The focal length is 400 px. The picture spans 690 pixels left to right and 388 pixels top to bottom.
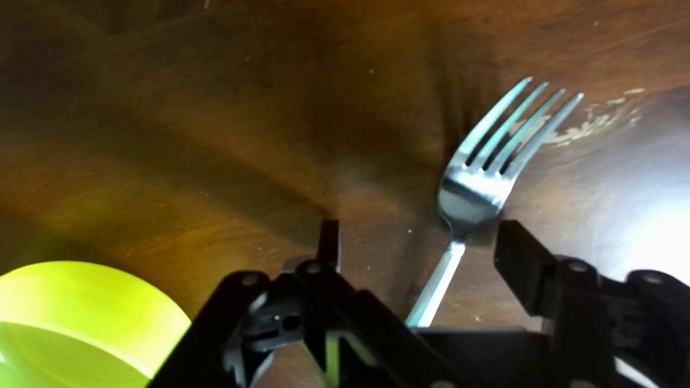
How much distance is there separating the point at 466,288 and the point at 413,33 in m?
0.11

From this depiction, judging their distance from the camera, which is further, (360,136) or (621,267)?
(621,267)

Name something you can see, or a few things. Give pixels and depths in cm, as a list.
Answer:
- four-tined metal fork (468, 201): 15.2 cm

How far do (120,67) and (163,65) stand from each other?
1.4 centimetres

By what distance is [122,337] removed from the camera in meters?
0.14

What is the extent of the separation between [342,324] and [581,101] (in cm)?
11.6

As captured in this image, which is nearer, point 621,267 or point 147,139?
point 147,139

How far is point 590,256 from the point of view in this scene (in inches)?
6.74

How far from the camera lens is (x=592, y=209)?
0.16m

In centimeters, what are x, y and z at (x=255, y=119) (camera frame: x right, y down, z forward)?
(-3.3, -2.8, 14.2)

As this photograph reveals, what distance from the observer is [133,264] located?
0.557ft

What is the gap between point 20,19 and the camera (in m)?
0.13

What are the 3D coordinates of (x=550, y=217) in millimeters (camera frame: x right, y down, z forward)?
(83, 9, 162)

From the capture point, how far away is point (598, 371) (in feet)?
0.24

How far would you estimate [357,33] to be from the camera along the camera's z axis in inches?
5.08

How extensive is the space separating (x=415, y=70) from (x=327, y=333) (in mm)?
90

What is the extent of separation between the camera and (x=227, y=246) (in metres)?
0.17
